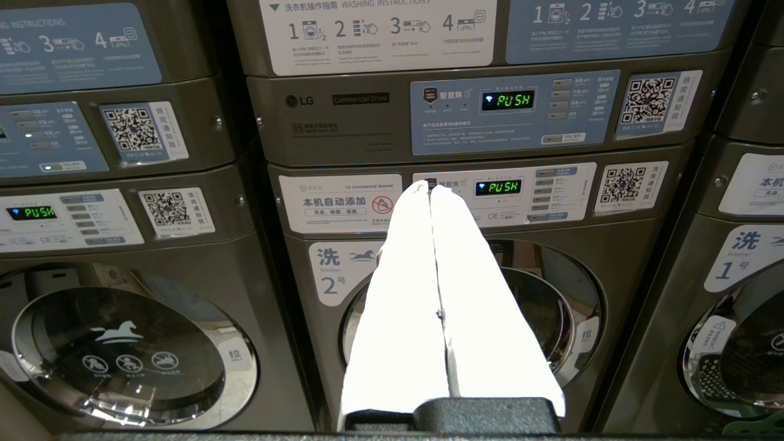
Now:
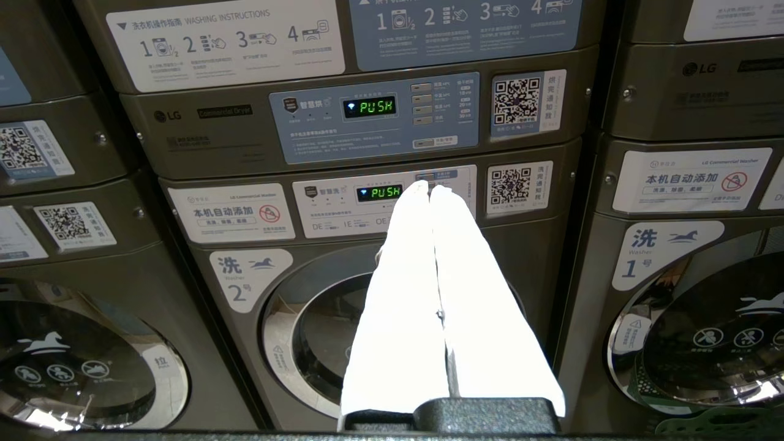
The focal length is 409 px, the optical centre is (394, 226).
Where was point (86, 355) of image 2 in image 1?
[158, 346]
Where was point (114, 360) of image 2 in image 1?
[186, 352]
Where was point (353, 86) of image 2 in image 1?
[496, 79]
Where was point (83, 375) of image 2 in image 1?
[152, 366]
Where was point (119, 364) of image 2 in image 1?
[191, 355]
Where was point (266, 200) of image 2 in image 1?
[382, 191]
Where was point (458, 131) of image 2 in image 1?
[587, 128]
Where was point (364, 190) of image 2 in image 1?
[482, 184]
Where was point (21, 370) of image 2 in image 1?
[89, 359]
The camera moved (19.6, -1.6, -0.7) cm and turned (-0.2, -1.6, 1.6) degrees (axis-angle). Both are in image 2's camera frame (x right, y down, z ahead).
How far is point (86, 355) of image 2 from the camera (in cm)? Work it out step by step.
Same point in image 1: (158, 346)
Lens distortion: small
With the camera's turn undone = (158, 346) rotated by (0.2, 1.6, -1.6) degrees = (177, 349)
Disparity in x = 177 - 86 = 91 px
Pixels from centre = 177 - 394 = -217 px
Depth = (focal length * move right - pixels from centre * move ahead) / disparity = (409 * 19.6 - (-217) * (-0.7)) / 91 = (8016.4 - 151.9) / 91 = 7864.5 / 91 = 86.4 cm
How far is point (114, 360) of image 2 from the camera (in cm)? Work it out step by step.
Same point in image 1: (186, 352)
Lens distortion: small
With the camera's turn undone = (186, 352) rotated by (0.2, 1.6, -1.6) degrees = (204, 354)
Disparity in x = 204 - 114 = 90 px
Pixels from centre = 204 - 394 = -190 px
Depth = (focal length * move right - pixels from centre * move ahead) / disparity = (409 * 19.6 - (-190) * (-0.7)) / 90 = (8016.4 - 133) / 90 = 7883.4 / 90 = 87.6 cm
